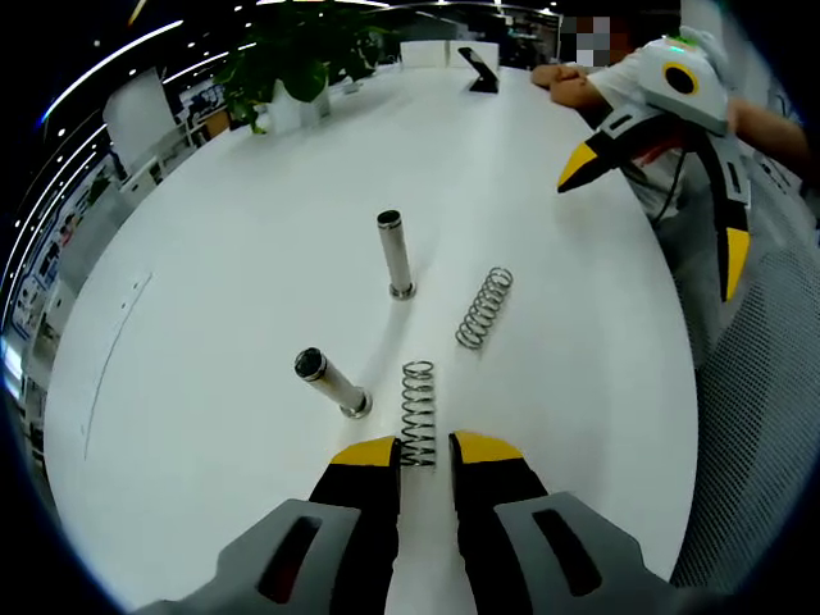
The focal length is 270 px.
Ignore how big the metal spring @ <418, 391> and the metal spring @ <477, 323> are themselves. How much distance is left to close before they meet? 2.1cm
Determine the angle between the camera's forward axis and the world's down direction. 34°
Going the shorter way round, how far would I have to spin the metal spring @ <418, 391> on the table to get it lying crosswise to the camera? 88°
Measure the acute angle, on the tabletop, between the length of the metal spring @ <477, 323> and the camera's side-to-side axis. 58°
